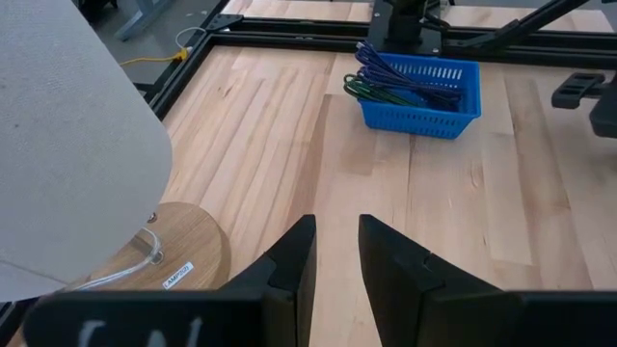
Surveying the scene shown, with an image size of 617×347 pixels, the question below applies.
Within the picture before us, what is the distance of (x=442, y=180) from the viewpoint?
1.299 feet

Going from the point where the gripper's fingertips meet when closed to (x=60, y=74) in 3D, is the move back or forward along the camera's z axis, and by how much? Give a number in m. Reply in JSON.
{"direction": "forward", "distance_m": 0.025}

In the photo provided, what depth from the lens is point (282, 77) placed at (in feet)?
1.78

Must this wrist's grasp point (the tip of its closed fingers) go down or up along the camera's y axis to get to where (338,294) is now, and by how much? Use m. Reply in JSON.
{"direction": "down", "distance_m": 0.104}

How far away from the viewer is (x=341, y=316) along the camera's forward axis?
31.2cm

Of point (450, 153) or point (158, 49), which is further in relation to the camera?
point (158, 49)

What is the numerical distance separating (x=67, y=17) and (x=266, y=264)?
154mm

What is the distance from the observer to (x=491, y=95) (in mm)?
477

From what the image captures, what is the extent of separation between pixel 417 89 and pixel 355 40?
198 mm

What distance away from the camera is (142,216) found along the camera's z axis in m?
0.19

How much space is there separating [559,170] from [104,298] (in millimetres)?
491

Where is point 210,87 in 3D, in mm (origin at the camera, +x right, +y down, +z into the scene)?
(-175, -155, 542)

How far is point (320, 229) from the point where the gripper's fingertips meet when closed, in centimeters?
26.4

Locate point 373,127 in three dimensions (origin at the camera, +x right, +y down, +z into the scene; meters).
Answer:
(0.090, -0.070, 0.451)

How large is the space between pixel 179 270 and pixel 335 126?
0.28 meters

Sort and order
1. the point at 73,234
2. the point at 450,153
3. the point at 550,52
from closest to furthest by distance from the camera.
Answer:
the point at 73,234
the point at 450,153
the point at 550,52

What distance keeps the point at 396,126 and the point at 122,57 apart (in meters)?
2.44

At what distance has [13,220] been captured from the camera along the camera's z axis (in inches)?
5.26

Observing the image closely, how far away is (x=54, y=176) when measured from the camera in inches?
5.45

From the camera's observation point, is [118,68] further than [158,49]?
No

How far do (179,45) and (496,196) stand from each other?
7.905ft

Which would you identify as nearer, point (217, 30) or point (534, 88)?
point (534, 88)

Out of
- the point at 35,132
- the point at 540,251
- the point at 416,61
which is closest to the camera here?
the point at 35,132

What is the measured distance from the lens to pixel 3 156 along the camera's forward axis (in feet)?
0.39

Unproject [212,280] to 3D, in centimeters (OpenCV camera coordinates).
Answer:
(-9.9, 10.5, 31.1)

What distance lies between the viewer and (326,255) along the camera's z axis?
0.35 meters

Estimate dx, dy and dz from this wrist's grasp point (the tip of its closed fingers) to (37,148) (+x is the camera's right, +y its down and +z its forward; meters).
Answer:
(-0.124, -0.030, 0.019)
